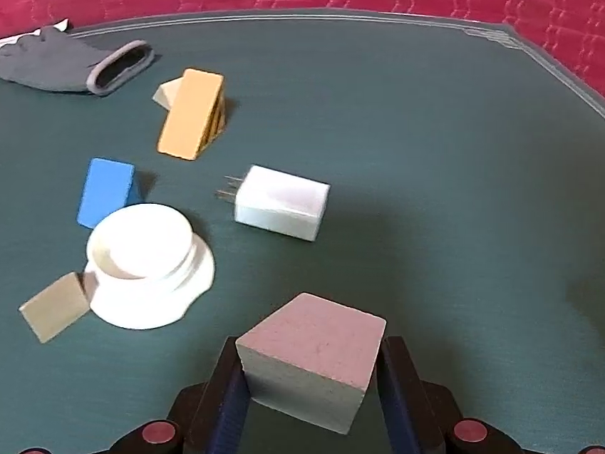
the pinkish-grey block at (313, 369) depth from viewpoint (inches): 4
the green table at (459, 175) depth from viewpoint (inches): 11
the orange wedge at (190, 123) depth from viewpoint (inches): 11
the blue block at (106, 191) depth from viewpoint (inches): 9
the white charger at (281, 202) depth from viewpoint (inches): 9
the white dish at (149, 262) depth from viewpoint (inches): 7
